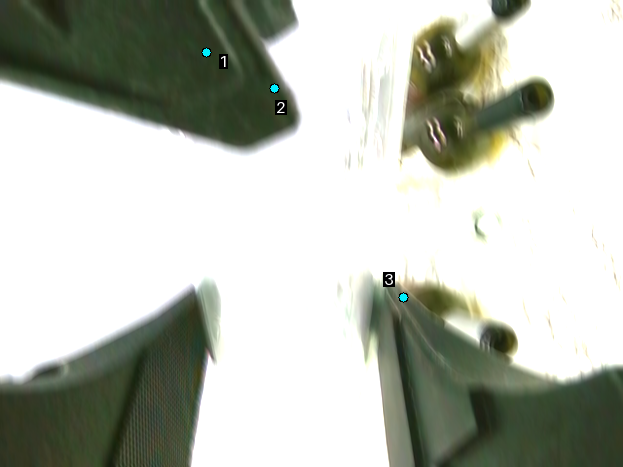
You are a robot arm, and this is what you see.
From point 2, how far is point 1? 0.011 m.
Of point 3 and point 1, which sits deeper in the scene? Point 3.
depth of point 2 0.066 m.
